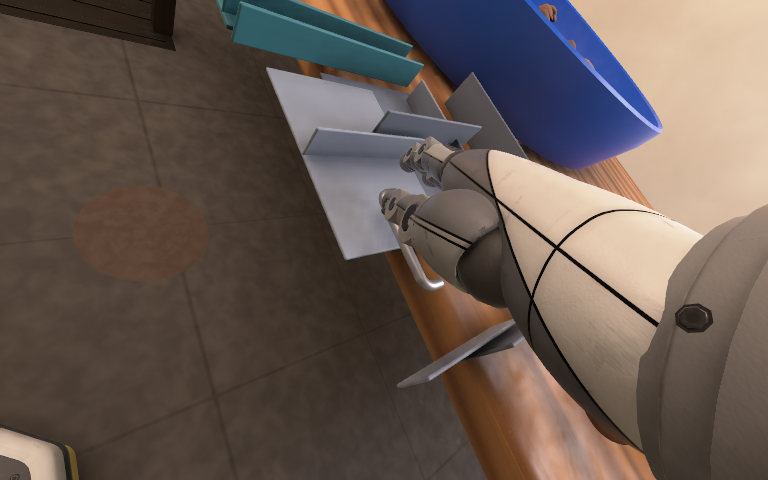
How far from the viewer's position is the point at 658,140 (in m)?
1.59

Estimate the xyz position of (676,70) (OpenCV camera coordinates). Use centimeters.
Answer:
(136.1, -78.9, 150.9)

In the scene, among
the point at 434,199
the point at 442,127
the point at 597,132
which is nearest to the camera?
the point at 434,199

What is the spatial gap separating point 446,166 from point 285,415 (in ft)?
2.86

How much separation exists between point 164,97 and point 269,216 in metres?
0.51

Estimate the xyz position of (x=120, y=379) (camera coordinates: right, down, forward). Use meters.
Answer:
(-0.549, 0.291, 0.676)

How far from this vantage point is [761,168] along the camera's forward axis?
4.468 feet

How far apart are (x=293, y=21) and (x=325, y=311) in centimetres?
84.1

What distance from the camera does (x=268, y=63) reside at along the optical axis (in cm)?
141.3

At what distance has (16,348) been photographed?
616mm

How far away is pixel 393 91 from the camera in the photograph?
39.0 cm

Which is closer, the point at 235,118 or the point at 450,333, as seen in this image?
the point at 450,333

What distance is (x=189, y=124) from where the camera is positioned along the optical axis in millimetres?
1053

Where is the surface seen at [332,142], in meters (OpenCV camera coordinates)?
(-0.040, -0.077, 0.255)

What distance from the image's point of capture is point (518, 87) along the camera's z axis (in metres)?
0.46

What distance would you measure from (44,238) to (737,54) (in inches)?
96.82

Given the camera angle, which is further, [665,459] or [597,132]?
[597,132]

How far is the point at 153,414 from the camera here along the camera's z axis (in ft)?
2.23

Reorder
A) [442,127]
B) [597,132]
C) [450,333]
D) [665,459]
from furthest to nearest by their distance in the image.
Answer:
[597,132] > [442,127] > [450,333] > [665,459]

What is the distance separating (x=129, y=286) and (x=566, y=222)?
94.6 cm

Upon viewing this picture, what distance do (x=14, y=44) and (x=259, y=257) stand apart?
852mm

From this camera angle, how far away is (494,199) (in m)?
0.09
